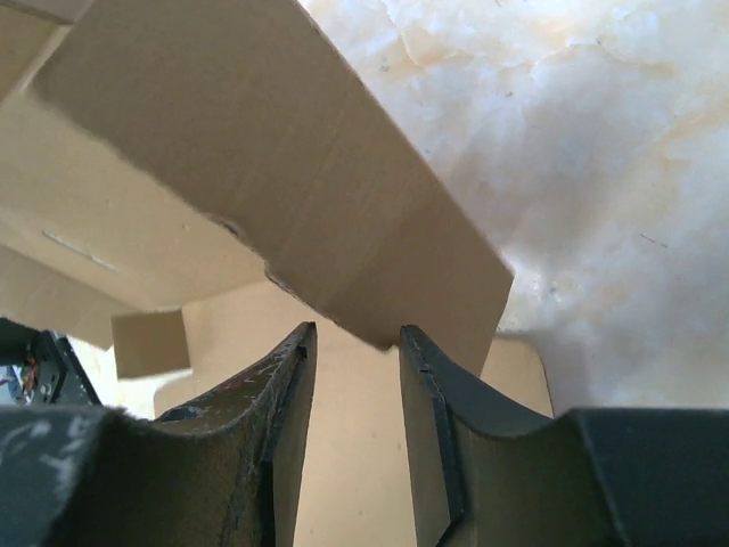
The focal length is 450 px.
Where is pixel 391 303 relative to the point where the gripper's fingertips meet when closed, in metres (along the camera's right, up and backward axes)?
(0.013, 0.011, -0.003)

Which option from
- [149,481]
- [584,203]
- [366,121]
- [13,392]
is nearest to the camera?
[149,481]

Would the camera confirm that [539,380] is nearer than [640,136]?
No

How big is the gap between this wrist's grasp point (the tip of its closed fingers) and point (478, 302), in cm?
6.3

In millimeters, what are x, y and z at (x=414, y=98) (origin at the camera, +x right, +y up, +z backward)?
(30, 109, -273)

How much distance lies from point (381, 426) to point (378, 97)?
8.31 inches

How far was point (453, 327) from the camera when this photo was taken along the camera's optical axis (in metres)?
0.175

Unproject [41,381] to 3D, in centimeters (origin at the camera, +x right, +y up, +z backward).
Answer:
(-40.3, -13.0, -55.1)

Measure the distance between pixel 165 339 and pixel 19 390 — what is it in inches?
13.73

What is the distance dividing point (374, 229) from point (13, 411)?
4.56 inches

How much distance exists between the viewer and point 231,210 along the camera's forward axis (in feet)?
0.369

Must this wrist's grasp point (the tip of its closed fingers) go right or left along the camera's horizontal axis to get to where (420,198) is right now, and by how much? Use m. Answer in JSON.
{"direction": "right", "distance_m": 0.023}

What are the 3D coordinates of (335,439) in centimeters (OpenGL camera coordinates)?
(-2.0, -11.0, -30.3)

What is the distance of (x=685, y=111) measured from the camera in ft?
0.643

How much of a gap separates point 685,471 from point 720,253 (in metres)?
0.206

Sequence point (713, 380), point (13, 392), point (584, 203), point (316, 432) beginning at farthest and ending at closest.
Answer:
1. point (13, 392)
2. point (316, 432)
3. point (584, 203)
4. point (713, 380)

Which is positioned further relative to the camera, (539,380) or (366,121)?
(539,380)

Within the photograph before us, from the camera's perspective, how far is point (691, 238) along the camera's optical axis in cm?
19.4

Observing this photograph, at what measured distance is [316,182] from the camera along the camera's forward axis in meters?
0.126

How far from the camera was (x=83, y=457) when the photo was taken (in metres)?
0.031

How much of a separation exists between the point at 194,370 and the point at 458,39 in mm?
330

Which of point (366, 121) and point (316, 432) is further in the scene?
point (316, 432)

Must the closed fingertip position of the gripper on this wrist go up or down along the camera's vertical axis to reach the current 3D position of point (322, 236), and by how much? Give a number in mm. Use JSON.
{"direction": "up", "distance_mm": 32}

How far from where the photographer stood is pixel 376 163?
0.457ft

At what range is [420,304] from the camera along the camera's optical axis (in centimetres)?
16.1

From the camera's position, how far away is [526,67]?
23.5cm

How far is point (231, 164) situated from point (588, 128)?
0.185 m
